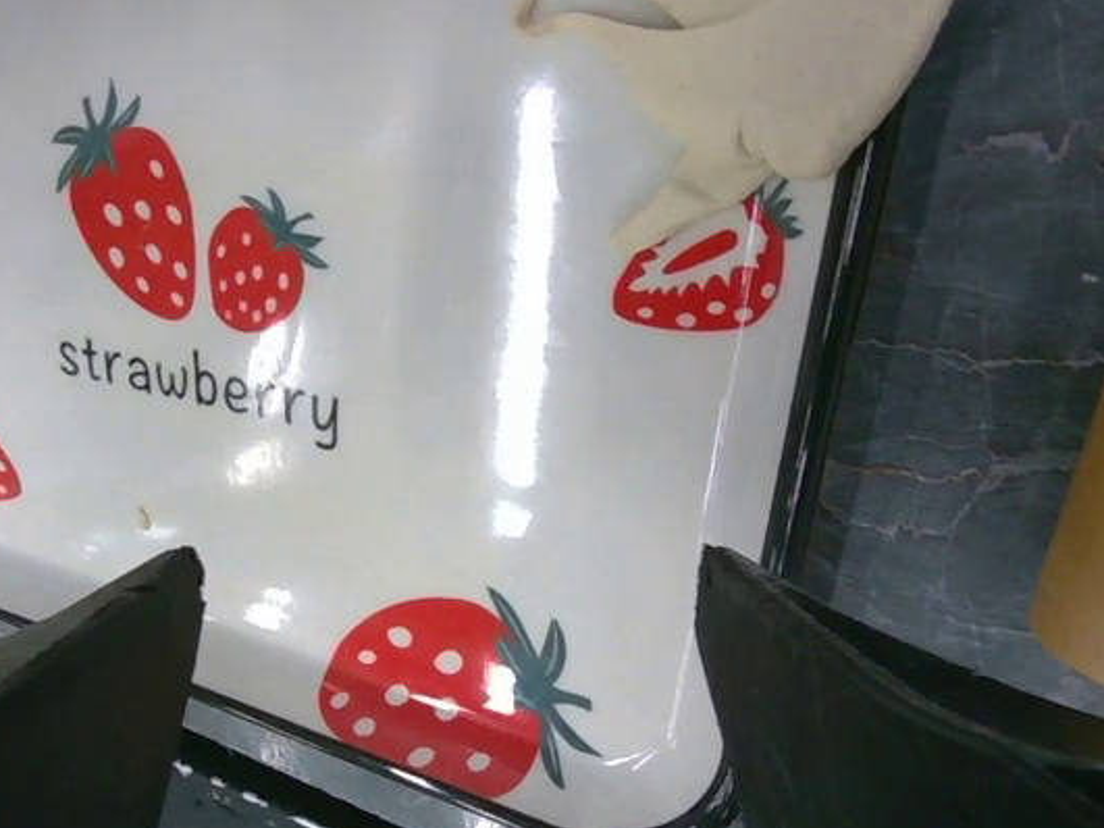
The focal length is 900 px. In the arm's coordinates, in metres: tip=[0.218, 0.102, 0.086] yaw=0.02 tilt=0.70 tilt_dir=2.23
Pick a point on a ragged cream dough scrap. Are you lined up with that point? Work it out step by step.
Ragged cream dough scrap: pixel (768, 86)
Spot straight below the gripper: (598, 436)
Error right in the image: about 0.035 m
Error up in the image: about 0.075 m
Image right, in the arm's axes = (cos(yaw), sin(yaw)) = (cos(0.02), sin(0.02)) = (1.000, 0.020)
Image up, in the arm's axes = (-sin(yaw), cos(yaw)) = (-0.020, 1.000)
Move = error right * image right + error up * image up = 0.035 * (1.000, 0.020) + 0.075 * (-0.020, 1.000) = (0.034, 0.076) m
New position = tip + move = (0.218, 0.102) + (0.034, 0.076) = (0.252, 0.178) m
Distance to move = sqrt(0.034^2 + 0.076^2) = 0.083 m
Lined up (within 0.02 m)? 0.083 >= 0.02, so no
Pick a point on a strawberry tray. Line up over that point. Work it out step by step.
Strawberry tray: pixel (229, 313)
Spot straight below the gripper: (598, 436)
Error right in the image: about -0.108 m
Error up in the image: about 0.022 m
Image right, in the arm's axes = (cos(yaw), sin(yaw)) = (cos(0.02), sin(0.02)) = (1.000, 0.020)
Image up, in the arm's axes = (-sin(yaw), cos(yaw)) = (-0.020, 1.000)
Move = error right * image right + error up * image up = -0.108 * (1.000, 0.020) + 0.022 * (-0.020, 1.000) = (-0.108, 0.020) m
New position = tip + move = (0.218, 0.102) + (-0.108, 0.020) = (0.110, 0.122) m
Distance to move = sqrt((-0.108)^2 + 0.020^2) = 0.110 m
Lined up before moving (within 0.02 m)? 0.110 >= 0.02, so no
